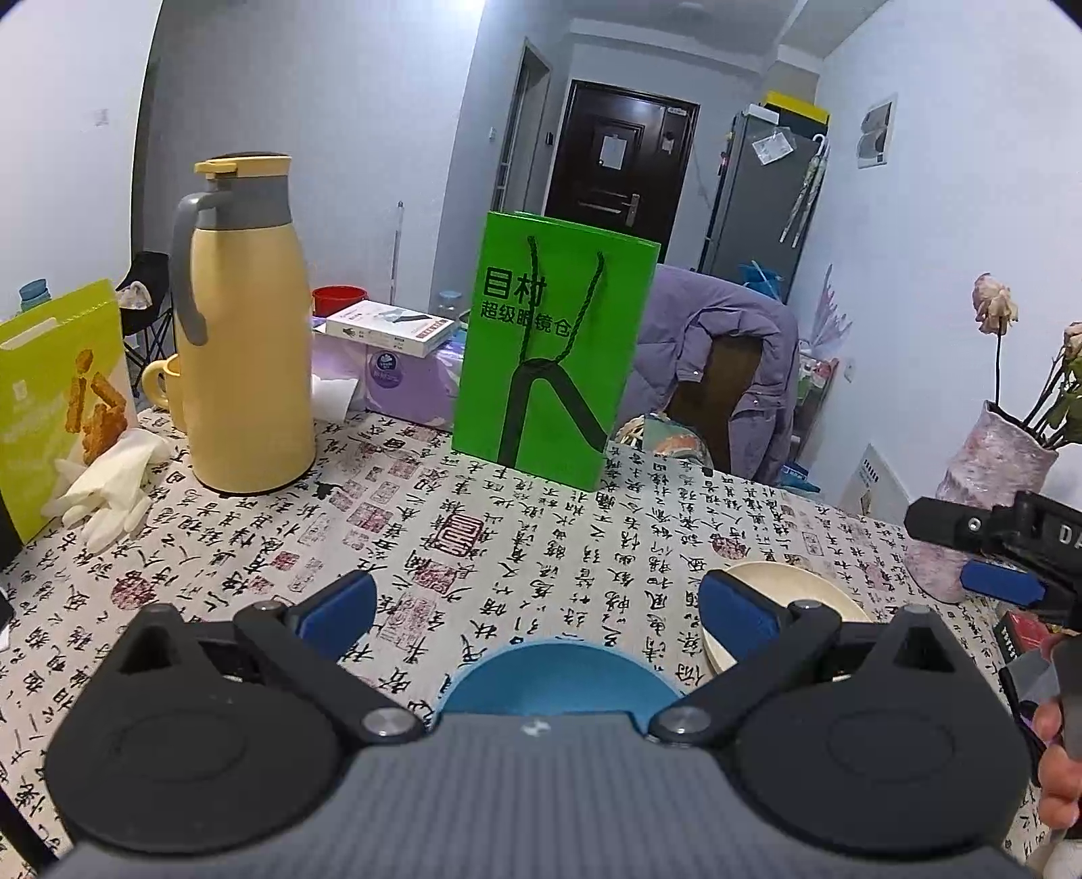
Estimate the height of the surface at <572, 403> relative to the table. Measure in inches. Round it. Approximately 4 inches
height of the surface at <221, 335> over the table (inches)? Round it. Approximately 6 inches
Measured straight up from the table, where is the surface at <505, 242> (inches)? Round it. Approximately 9 inches
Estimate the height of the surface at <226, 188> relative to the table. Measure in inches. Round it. Approximately 11 inches
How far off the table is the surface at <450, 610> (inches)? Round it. Approximately 0 inches
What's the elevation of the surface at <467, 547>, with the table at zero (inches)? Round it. Approximately 0 inches
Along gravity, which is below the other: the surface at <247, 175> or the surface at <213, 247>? The surface at <213, 247>
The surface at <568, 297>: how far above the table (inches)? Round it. Approximately 8 inches
